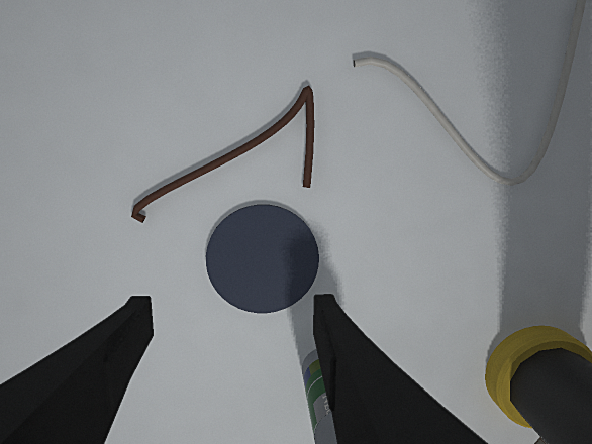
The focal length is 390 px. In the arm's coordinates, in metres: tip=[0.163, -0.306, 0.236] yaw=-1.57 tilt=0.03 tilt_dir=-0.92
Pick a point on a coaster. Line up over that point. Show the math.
Coaster: pixel (262, 258)
Spot straight below the gripper: (247, 193)
Offset right in the picture: about 0.011 m
Offset up in the picture: about -0.054 m
Picture right, in the arm's axes = (cos(yaw), sin(yaw)) = (cos(-1.57), sin(-1.57)) = (0.001, -1.000)
Picture up, in the arm's axes = (-sin(yaw), cos(yaw)) = (1.000, 0.001)
Move = offset right * picture right + offset up * picture up = 0.011 * (0.001, -1.000) + (-0.054) * (1.000, 0.001) = (-0.054, -0.011) m
New position = tip + move = (0.163, -0.306) + (-0.054, -0.011) = (0.109, -0.317) m
Length of the move = sqrt((-0.054)^2 + (-0.011)^2) = 0.055 m
Lined up already (within 0.02 m)? 0.055 >= 0.02, so no
